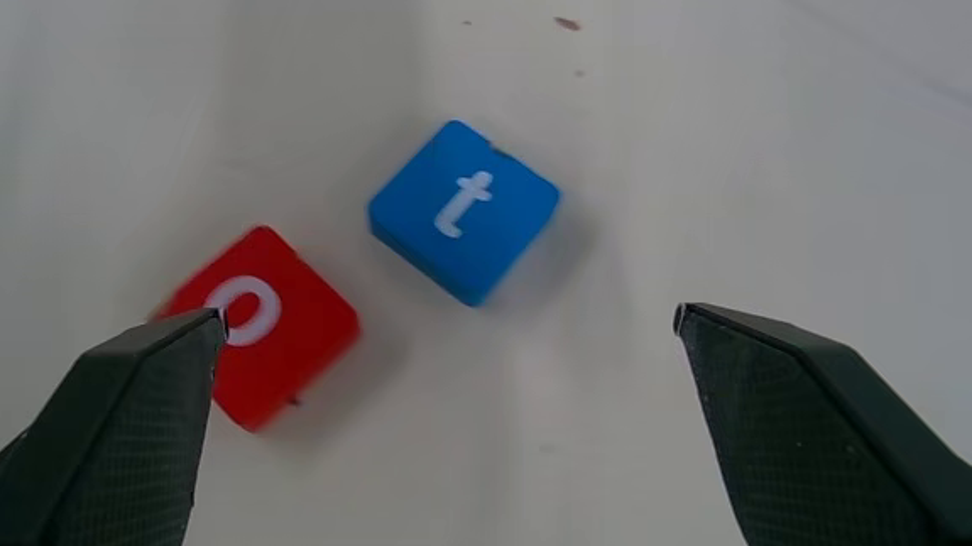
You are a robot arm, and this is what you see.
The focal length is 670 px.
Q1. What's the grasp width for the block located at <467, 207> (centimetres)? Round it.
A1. about 3 centimetres

